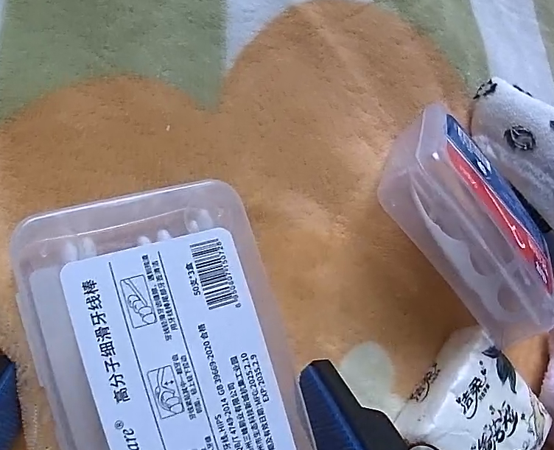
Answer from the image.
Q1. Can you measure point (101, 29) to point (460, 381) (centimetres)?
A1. 14 centimetres

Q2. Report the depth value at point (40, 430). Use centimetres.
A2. 8 centimetres

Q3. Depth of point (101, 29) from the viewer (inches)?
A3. 4 inches

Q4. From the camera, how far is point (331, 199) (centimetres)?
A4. 13 centimetres

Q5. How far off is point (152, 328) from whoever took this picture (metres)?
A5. 0.09 metres

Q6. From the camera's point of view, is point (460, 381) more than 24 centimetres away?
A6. Nope

